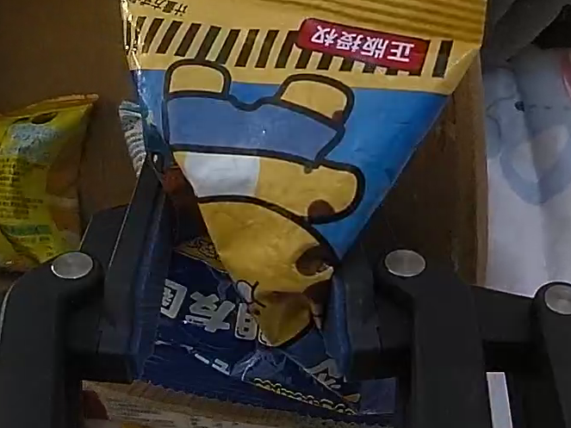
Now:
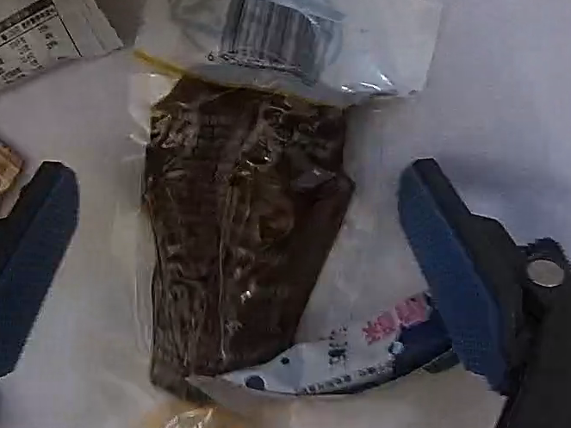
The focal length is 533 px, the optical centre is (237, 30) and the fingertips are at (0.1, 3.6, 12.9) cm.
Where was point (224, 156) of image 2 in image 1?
out of view
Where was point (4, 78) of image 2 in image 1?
[194, 427]
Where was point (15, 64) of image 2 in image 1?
[206, 425]
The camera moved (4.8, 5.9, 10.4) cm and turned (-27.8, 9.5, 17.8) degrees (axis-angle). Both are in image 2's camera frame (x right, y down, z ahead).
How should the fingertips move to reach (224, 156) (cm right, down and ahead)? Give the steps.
Match in image 1: out of view, so can't triangulate
Depth: about 11.8 cm
Right of the camera = (x - centre x) * depth / focal length = (224 - 237) * 11.8 / 533 = -0.3 cm
Down from the camera = (y - centre y) * depth / focal length = (156 - 30) * 11.8 / 533 = 2.8 cm
From the fingertips = (right, down, depth) - fingertips = (-0.3, 2.8, 11.8) - (0.1, 3.6, 12.9) = (-0.4, -0.8, -1.1) cm
Between the fingers? maybe
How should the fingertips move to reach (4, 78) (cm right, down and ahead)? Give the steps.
Match in image 1: (194, 427)
Lens distortion: too large to triangulate
Depth: about 13.8 cm
Right of the camera: about -6.5 cm
Down from the camera: about 1.3 cm
From the fingertips = (right, down, depth) - fingertips = (-6.5, 1.3, 13.8) - (0.1, 3.6, 12.9) = (-6.6, -2.3, 0.9) cm
Between the fingers? no
